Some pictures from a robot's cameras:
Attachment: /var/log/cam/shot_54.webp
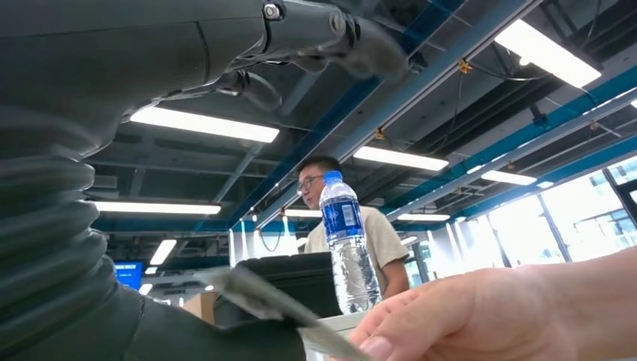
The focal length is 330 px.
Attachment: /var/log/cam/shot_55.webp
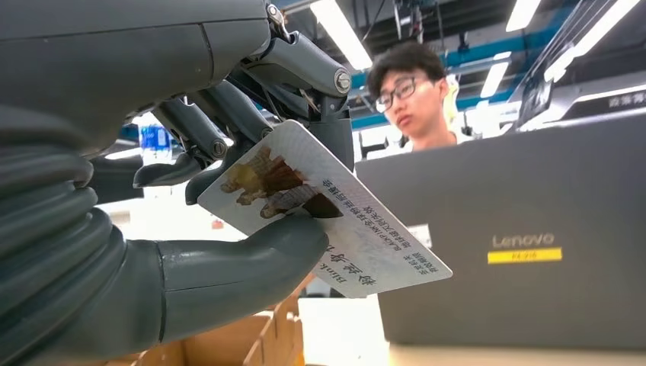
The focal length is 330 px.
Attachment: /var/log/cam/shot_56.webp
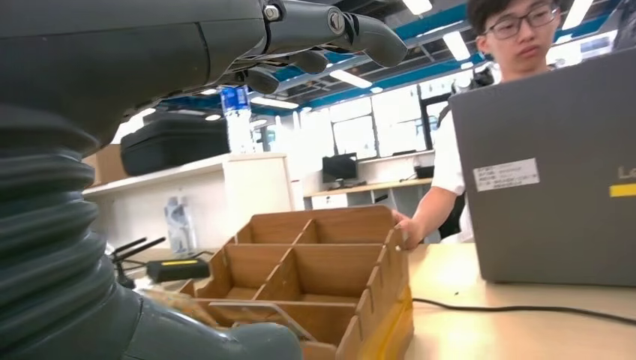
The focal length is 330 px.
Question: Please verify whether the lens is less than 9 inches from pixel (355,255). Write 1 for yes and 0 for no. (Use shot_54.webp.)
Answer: 0

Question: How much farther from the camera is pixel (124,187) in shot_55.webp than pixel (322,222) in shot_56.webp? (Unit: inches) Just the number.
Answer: 15.3

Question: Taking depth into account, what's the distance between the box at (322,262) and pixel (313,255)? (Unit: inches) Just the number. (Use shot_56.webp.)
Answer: 0.5

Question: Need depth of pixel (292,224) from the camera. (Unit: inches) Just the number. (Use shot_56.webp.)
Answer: 15.6

